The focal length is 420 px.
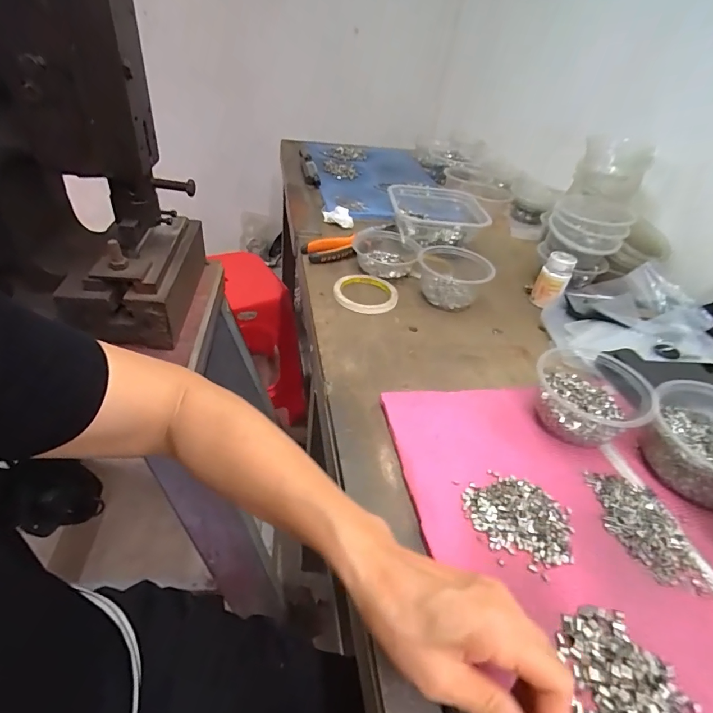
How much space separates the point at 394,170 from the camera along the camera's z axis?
1.064m

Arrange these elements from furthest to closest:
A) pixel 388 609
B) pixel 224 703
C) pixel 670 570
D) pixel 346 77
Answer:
pixel 346 77 > pixel 224 703 > pixel 670 570 > pixel 388 609

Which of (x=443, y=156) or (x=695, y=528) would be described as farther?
(x=443, y=156)

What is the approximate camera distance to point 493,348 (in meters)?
0.585

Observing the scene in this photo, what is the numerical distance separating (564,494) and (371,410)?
20.6 cm

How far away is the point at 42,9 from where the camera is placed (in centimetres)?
35.8

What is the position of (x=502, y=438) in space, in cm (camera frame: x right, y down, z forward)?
(15.4, 8.6, 44.2)

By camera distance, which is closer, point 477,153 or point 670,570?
point 670,570

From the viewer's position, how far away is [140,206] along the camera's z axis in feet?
1.741

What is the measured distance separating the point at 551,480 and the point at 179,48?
5.319ft

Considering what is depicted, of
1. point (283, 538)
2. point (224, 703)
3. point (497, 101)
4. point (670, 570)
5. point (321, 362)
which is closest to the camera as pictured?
point (670, 570)

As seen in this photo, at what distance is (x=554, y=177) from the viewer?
3.300 ft

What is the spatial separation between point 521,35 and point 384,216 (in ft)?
1.388

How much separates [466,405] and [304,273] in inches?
14.10

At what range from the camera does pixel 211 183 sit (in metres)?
1.616

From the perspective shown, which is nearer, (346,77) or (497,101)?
(497,101)

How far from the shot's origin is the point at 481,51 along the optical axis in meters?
0.505

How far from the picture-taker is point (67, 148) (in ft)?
1.418

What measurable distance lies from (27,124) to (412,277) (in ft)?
1.680

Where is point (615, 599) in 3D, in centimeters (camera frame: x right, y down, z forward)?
(20.1, 18.8, 32.4)

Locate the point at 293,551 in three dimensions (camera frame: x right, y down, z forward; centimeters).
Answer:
(-15.4, 47.5, 101.7)

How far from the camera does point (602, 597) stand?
1.067 feet

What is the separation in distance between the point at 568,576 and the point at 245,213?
163.5cm
